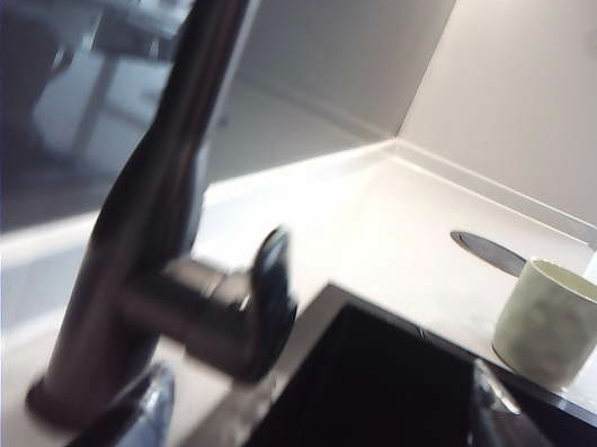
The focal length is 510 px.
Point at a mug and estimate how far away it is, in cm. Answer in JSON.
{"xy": [557, 314], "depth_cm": 45.5}
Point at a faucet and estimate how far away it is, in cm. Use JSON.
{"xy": [141, 292], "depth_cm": 20.5}
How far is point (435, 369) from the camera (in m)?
0.441
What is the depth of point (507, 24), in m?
1.271
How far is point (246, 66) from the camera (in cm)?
44.3
